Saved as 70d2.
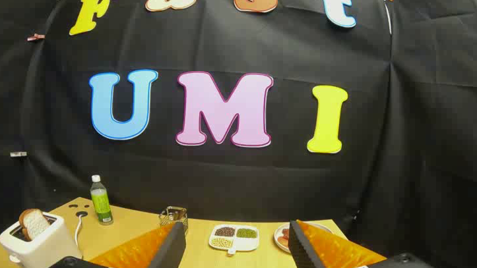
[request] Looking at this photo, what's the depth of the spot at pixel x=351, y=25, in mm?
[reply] 808 mm
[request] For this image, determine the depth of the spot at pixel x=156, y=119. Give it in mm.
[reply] 822 mm
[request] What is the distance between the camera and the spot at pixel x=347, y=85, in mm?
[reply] 819 mm
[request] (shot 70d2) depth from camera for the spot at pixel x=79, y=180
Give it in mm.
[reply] 843 mm
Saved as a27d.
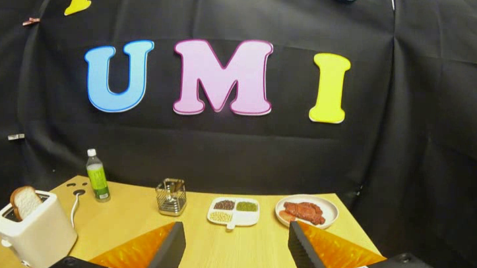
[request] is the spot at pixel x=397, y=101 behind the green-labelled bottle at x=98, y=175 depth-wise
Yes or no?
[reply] Yes
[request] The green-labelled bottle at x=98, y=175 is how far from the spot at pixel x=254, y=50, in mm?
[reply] 770 mm
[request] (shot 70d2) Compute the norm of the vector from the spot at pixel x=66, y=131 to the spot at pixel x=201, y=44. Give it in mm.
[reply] 811 mm
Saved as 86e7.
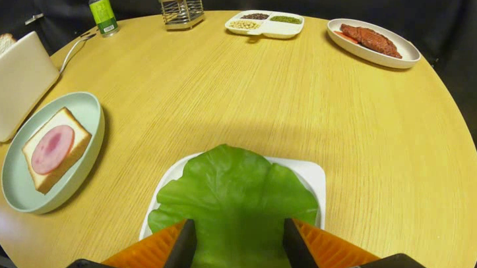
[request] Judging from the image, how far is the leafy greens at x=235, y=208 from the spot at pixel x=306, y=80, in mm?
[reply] 222 mm
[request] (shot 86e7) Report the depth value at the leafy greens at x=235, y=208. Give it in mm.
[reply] 150 mm
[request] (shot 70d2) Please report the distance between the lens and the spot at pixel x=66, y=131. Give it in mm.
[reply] 827 mm
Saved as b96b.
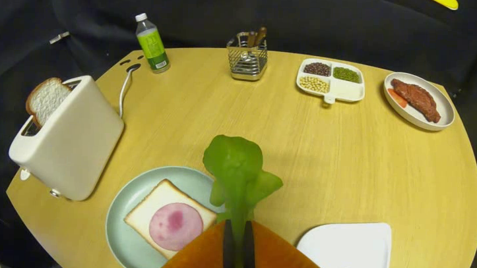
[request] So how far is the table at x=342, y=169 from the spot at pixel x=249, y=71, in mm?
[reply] 328 mm
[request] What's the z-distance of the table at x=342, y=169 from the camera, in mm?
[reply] 320 mm
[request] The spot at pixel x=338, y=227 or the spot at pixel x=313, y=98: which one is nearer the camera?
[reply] The spot at pixel x=338, y=227
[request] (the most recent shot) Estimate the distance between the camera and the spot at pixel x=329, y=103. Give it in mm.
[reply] 409 mm
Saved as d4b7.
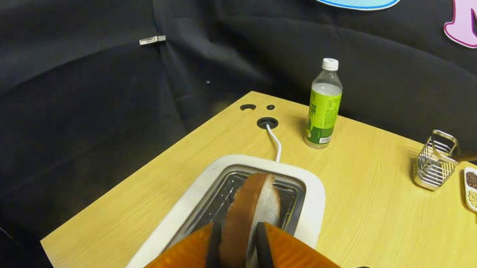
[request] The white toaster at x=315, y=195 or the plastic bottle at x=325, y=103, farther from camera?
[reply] The plastic bottle
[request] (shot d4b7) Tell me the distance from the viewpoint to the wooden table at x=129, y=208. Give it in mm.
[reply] 370 mm
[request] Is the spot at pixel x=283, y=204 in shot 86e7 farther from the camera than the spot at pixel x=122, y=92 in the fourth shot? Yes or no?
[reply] No
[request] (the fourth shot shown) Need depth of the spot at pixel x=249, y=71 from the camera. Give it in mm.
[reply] 496 mm
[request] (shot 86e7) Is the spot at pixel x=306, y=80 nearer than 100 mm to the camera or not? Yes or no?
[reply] No
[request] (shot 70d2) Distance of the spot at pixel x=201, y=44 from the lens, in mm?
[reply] 809 mm
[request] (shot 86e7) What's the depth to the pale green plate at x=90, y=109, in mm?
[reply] 260 mm
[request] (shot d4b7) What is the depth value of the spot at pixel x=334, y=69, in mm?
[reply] 381 mm
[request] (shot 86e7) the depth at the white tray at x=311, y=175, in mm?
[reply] 184 mm
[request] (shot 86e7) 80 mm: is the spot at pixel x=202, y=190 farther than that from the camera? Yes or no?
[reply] Yes
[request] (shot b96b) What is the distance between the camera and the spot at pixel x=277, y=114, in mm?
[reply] 424 mm
